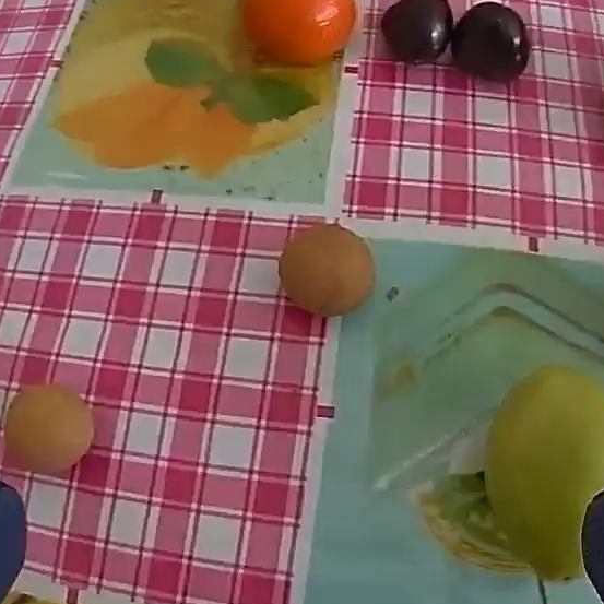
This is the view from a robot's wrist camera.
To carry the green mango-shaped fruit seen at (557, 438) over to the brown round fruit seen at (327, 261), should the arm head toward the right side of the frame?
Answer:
No
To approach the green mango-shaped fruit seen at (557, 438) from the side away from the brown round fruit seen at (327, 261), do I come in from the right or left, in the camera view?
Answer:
Right
